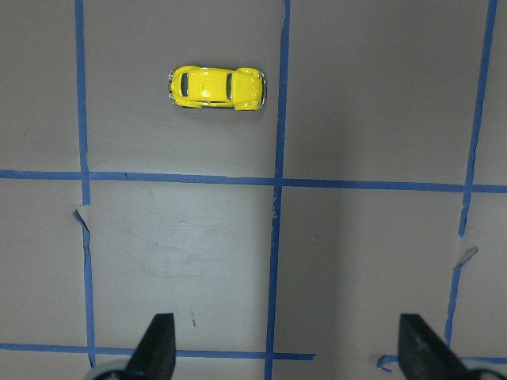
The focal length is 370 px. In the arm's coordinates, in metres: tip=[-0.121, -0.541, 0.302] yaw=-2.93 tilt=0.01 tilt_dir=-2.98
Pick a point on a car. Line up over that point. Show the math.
Car: at (196, 87)
Going straight down, the gripper lands at: (263, 208)
Error right in the image ≈ -0.075 m
Error up in the image ≈ 0.147 m
Image right, in the arm's axes = (cos(yaw), sin(yaw)) = (cos(-2.93), sin(-2.93)) = (-0.978, -0.210)
Image up, in the arm's axes = (-sin(yaw), cos(yaw)) = (0.210, -0.978)
Move = error right · image right + error up · image up = -0.075 · (-0.978, -0.210) + 0.147 · (0.210, -0.978) = (0.104, -0.128) m
New position = tip + move = (-0.121, -0.541) + (0.104, -0.128) = (-0.017, -0.669) m
Distance to move = √(0.104² + (-0.128)²) = 0.165 m
Lined up to begin with (within 0.02 m)? 0.165 ≥ 0.02, so no
